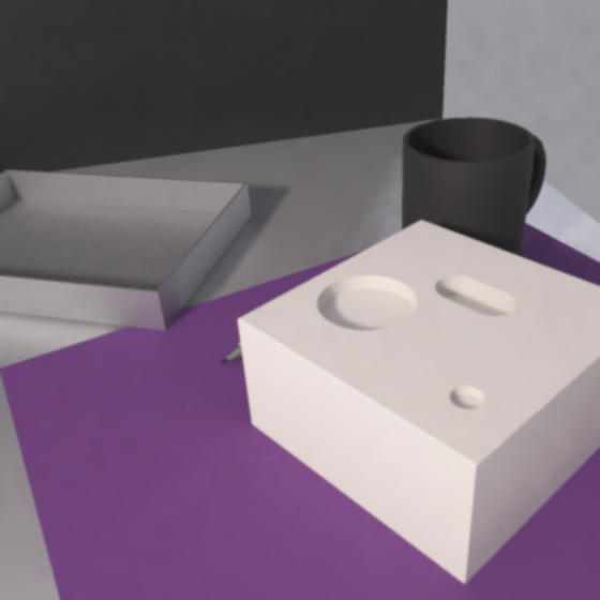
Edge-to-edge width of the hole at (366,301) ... 4.7 cm
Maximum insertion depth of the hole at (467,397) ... 0.4 cm
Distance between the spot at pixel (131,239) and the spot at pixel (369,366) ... 30.5 cm
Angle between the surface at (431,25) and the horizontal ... 90 deg
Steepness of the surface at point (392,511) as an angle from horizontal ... 90 deg
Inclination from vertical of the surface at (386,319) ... 90 deg
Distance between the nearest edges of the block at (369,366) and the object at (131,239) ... 10.5 cm
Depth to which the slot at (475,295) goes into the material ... 1.1 cm
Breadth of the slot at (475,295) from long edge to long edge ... 2.2 cm
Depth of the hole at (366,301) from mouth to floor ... 0.8 cm
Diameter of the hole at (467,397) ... 1.3 cm
